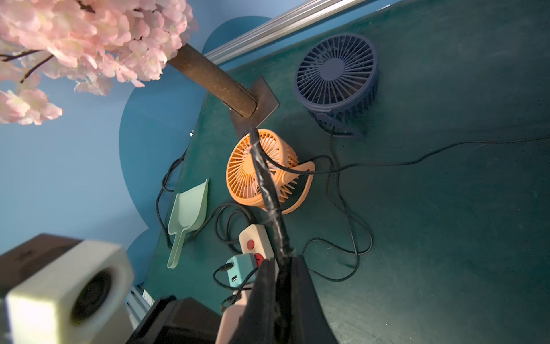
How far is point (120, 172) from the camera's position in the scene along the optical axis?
58.7cm

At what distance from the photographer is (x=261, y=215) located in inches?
16.27

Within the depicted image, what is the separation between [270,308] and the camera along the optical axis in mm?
65

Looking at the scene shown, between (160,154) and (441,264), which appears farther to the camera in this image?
(160,154)

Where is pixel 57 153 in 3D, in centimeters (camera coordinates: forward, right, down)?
(48.4, -54.7, -2.3)

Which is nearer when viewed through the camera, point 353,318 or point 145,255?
point 353,318

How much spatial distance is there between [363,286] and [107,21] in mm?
468

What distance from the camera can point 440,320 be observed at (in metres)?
0.221

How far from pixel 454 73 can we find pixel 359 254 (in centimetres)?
29.2

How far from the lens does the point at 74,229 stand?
1.680 ft

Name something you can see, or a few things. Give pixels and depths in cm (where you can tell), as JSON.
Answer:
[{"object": "black cord", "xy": [269, 193]}, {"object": "small red button", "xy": [250, 244], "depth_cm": 36.5}, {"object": "teal adapter", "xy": [241, 267], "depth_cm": 31.0}, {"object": "orange desk fan", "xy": [244, 167], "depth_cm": 35.5}]

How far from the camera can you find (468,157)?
0.252 metres

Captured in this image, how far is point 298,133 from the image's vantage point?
0.426 metres

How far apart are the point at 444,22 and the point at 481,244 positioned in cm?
32.8

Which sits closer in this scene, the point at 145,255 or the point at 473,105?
the point at 473,105

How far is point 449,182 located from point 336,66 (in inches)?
8.78

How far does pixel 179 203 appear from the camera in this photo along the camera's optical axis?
0.598 metres

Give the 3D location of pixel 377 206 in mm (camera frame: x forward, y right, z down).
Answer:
(294, 158, 62)
